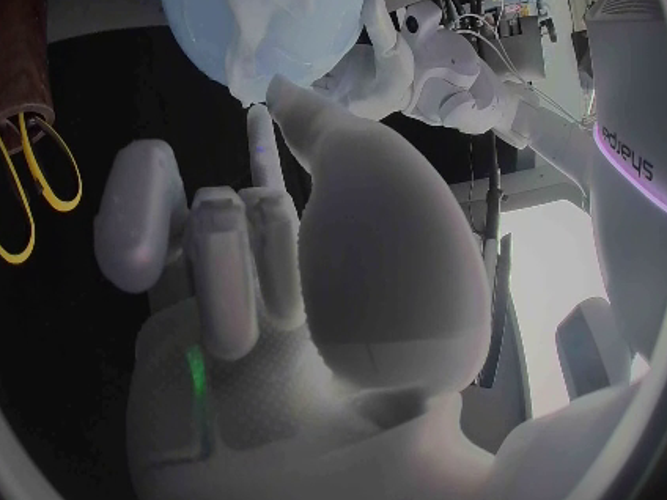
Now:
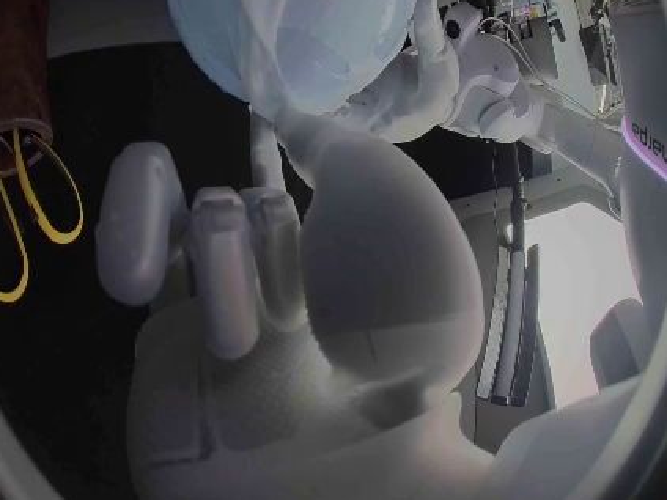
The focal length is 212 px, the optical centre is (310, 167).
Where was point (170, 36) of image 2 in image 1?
[158, 22]
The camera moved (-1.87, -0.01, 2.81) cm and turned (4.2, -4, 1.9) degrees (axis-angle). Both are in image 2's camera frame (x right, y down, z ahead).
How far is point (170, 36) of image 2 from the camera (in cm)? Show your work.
In image 1: (158, 22)
Lens distortion: too large to triangulate
Depth by eye ≈ 25.0 cm
